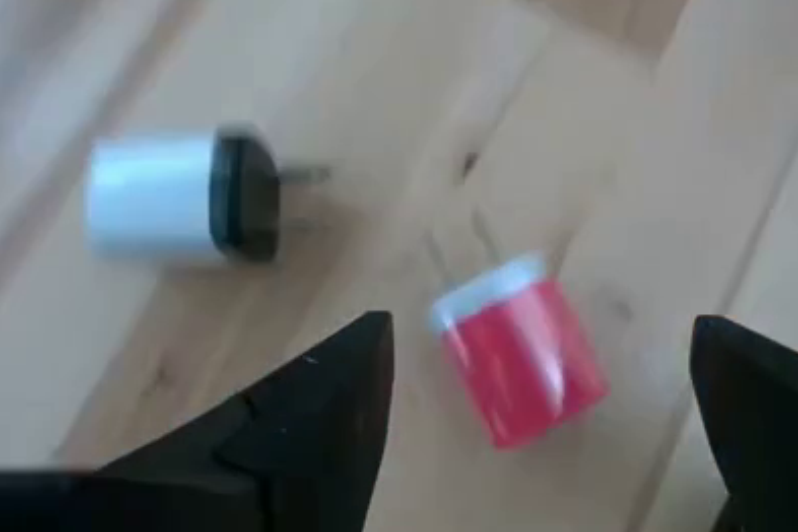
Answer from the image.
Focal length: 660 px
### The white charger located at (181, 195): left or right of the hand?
Left.

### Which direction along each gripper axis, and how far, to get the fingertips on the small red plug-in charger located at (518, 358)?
3 mm to the left, 17 mm down and 22 mm forward.

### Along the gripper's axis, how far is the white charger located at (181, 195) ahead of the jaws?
42 mm.

